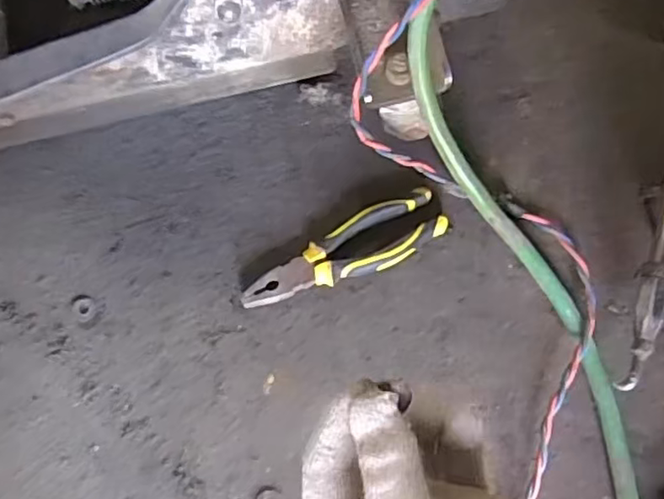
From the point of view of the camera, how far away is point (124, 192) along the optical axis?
60.6 cm

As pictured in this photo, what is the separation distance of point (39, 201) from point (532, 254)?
476 millimetres

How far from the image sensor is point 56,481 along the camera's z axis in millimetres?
518

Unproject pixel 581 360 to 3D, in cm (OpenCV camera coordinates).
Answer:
(21.3, 9.5, 52.3)

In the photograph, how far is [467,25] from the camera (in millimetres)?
623

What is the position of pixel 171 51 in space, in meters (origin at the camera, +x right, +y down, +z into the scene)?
(-0.151, -0.186, 0.576)

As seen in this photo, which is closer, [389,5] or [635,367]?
[635,367]

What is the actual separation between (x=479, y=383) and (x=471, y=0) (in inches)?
14.36

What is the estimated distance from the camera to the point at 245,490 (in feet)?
1.678

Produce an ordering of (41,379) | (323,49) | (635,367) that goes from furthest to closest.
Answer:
(323,49) → (41,379) → (635,367)

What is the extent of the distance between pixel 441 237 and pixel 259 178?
18.5 cm

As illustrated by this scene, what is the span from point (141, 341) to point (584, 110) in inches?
19.07

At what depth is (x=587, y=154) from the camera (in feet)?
1.953

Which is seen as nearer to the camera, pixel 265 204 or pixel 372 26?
pixel 372 26

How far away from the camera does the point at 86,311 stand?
22.35 inches

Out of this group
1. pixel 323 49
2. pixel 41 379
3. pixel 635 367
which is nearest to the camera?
pixel 635 367

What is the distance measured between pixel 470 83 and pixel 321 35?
0.156 m

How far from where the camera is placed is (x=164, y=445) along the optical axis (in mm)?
525

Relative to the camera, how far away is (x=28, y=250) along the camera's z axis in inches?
23.21

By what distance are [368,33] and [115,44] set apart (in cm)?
21.5

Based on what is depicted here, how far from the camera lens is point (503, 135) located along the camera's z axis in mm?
601

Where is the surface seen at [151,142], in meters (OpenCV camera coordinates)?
(-0.183, -0.108, 0.621)

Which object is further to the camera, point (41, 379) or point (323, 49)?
point (323, 49)
